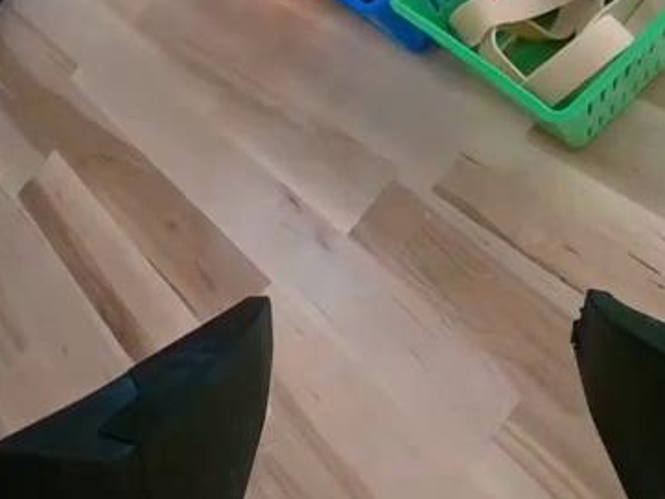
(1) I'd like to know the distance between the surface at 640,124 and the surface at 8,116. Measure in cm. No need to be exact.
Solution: 47 centimetres
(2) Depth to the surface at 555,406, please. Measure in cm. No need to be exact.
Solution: 24 centimetres
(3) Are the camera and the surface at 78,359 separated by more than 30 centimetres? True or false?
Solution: true
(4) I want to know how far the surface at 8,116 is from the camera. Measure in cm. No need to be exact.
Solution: 50 centimetres
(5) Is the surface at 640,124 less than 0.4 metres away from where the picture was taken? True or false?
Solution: true
